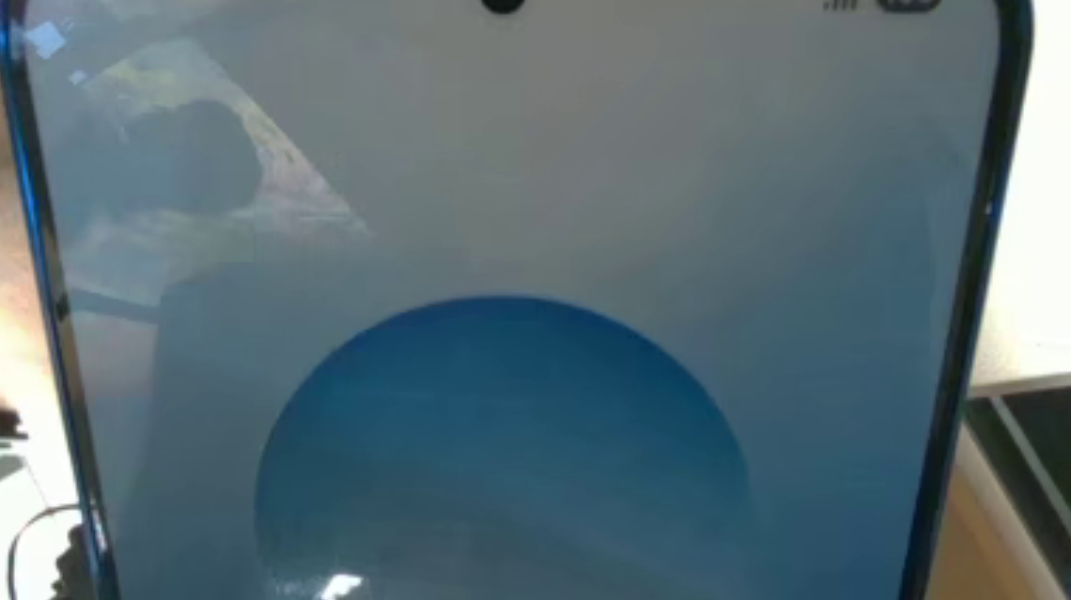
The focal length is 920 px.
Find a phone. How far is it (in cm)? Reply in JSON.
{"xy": [514, 184], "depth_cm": 7.1}
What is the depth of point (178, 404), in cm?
7.7
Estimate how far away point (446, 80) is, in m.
0.069
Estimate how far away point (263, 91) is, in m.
0.069
